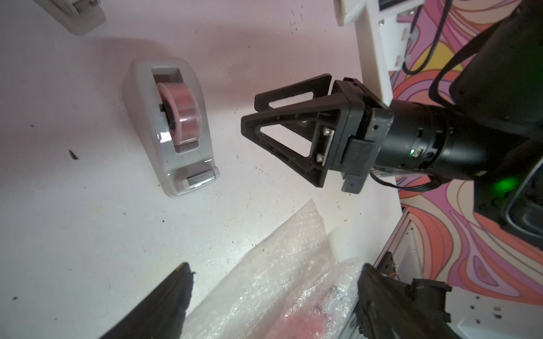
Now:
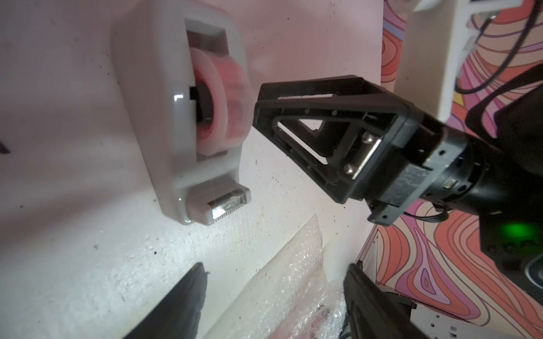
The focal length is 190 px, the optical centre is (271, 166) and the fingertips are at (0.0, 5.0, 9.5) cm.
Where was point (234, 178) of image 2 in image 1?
[207, 161]
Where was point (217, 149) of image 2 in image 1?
[180, 140]
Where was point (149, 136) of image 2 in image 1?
[146, 140]
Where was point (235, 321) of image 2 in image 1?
[236, 286]
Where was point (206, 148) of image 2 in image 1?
[176, 141]
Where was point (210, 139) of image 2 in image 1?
[176, 135]
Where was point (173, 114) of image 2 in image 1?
[152, 122]
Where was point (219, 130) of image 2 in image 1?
[178, 128]
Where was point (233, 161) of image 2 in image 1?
[206, 151]
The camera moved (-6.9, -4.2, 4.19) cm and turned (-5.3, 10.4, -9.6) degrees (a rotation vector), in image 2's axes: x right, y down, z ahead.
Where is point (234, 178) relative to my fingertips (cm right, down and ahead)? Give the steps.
Match in image 1: (207, 161)
Lens distortion: small
Corrected for the turn = (207, 161) rotated by (5.3, -10.4, 9.6) degrees = (168, 127)
Parallax in x = 168 - 234 = -66 px
Pixels from centre = 168 - 271 = -103 px
Depth = (focal length * move right - pixels from centre * move ahead) / parallax = (190 * (-6.9) - (-103) * 4.19) / (-66) = (-1311 - (-431.57)) / (-66) = -879.43 / (-66) = 13.3 cm
Right of the camera = (x - centre x) * depth / focal length = (234 - 271) * 13.3 / 190 = -2.6 cm
Down from the camera = (y - centre y) * depth / focal length = (178 - 166) * 13.3 / 190 = 0.8 cm
From the fingertips = (right, down, depth) - fingertips = (-2.6, 0.8, 13.3) - (0.0, 5.0, 9.5) = (-2.6, -4.2, 3.8) cm
Between the fingers? no
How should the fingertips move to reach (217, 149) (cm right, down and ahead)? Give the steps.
Match in image 1: (180, 140)
Lens distortion: small
Corrected for the turn = (180, 140) rotated by (5.3, -10.4, 9.6) degrees = (139, 98)
Parallax in x = 139 - 217 = -78 px
Pixels from centre = 139 - 271 = -132 px
Depth = (focal length * move right - pixels from centre * move ahead) / parallax = (190 * (-6.9) - (-132) * 4.19) / (-78) = (-1311 - (-553.08)) / (-78) = -757.92 / (-78) = 9.7 cm
Right of the camera = (x - centre x) * depth / focal length = (217 - 271) * 9.7 / 190 = -2.8 cm
Down from the camera = (y - centre y) * depth / focal length = (149 - 166) * 9.7 / 190 = -0.9 cm
From the fingertips = (right, down, depth) - fingertips = (-2.8, -0.9, 9.7) - (0.0, 5.0, 9.5) = (-2.8, -5.9, 0.2) cm
Between the fingers? no
